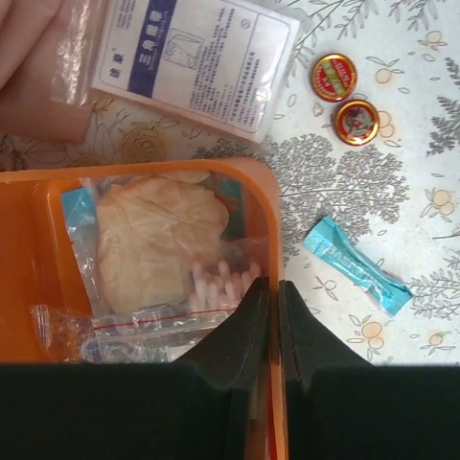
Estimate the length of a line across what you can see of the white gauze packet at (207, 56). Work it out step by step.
Real size ≈ 9.5 cm
Edge pixels: (104, 25), (281, 79)
Size in pixels = √((281 − 104)² + (79 − 25)²) = 185 px
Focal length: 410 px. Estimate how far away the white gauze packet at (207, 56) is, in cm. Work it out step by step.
Distance from the camera = focal length × real size ÷ size in pixels = 410 × 9.5 ÷ 185 = 21.1 cm
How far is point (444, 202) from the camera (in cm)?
24.9
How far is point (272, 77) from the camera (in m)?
0.215
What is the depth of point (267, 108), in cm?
22.1
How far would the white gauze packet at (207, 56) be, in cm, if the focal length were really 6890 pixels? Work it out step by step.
Distance from the camera = focal length × real size ÷ size in pixels = 6890 × 9.5 ÷ 185 = 353.8 cm
